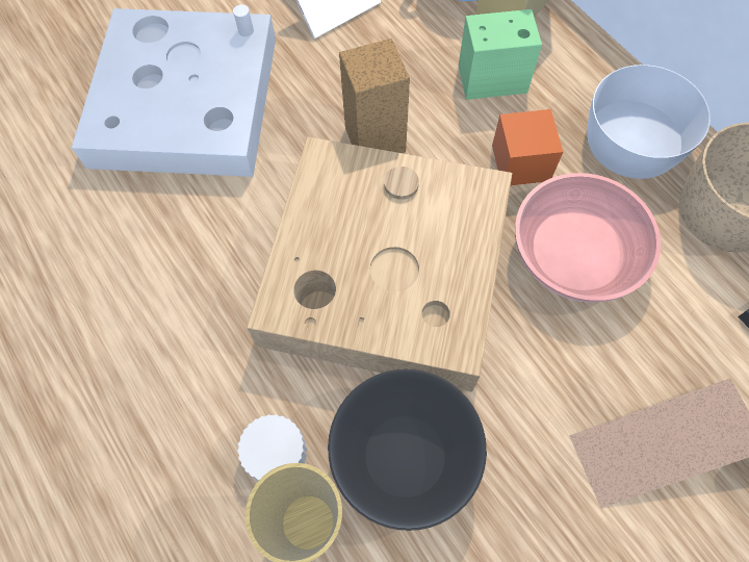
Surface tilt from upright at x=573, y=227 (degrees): 90
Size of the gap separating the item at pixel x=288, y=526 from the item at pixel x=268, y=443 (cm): 1
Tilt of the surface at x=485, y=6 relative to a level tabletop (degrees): 90
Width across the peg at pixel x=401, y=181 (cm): 3
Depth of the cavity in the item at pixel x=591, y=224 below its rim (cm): 3
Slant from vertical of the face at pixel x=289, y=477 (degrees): 6
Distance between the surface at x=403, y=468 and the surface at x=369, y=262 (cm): 19
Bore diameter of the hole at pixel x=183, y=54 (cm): 4
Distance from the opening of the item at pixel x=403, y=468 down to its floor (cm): 5
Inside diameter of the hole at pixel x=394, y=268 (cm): 4
